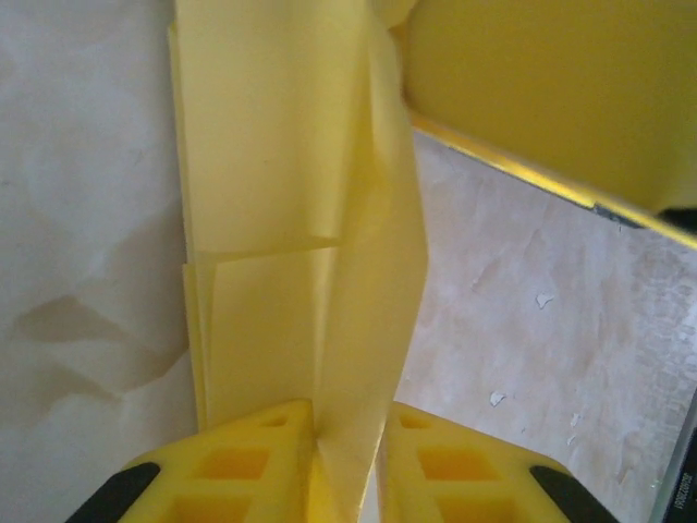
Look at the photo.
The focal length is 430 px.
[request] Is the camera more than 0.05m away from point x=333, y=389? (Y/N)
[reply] Y.
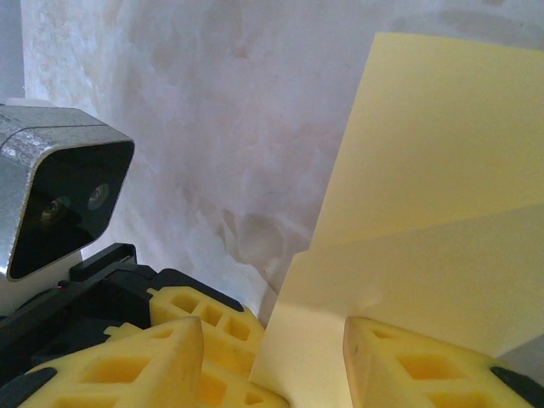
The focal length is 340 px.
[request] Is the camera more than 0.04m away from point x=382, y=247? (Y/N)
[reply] Y.
